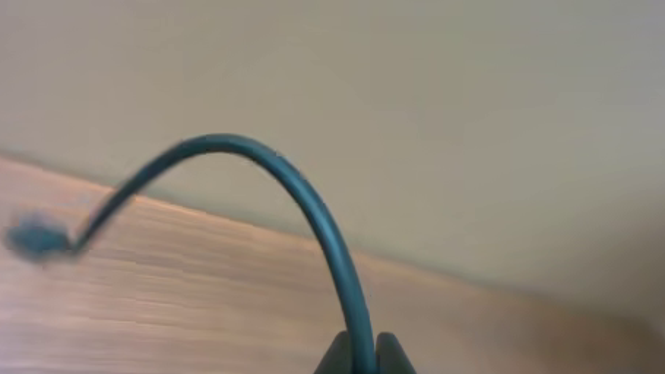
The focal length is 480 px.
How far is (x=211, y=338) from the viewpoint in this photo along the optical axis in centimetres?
52.8

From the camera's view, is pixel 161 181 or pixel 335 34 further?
pixel 161 181

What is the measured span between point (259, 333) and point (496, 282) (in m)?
0.464

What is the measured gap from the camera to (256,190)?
0.647m

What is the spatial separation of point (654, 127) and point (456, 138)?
0.282 m

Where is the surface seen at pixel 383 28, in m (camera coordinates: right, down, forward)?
(0.055, -0.169, 0.502)

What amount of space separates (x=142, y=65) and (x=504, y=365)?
631mm

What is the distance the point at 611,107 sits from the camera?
1.932 ft

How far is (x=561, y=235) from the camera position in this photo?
2.490 ft

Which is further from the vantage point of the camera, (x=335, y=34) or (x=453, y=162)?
(x=453, y=162)

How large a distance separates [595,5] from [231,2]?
15.22 inches

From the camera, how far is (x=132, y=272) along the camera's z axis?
54.3cm

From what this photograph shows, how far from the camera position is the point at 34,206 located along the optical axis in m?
0.548

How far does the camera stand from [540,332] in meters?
0.784

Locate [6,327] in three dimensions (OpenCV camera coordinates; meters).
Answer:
(-0.294, 0.128, 0.451)

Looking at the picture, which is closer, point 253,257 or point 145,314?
point 145,314

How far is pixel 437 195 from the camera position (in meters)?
0.676
